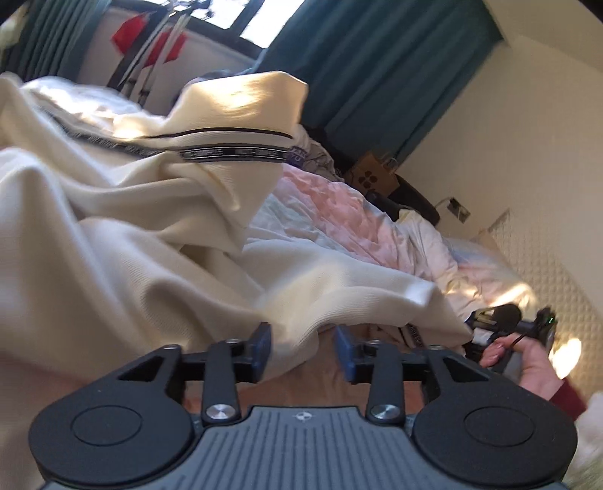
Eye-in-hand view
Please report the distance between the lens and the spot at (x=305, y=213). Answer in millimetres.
Around 572 millimetres.
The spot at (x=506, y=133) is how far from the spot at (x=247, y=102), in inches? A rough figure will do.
Around 83 inches.
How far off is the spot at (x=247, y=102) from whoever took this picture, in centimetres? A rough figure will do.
Around 21 centimetres.
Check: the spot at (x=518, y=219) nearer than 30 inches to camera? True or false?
False.
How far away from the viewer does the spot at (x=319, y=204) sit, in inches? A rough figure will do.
Around 25 inches.
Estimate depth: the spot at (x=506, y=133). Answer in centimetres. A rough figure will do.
Around 146 centimetres.
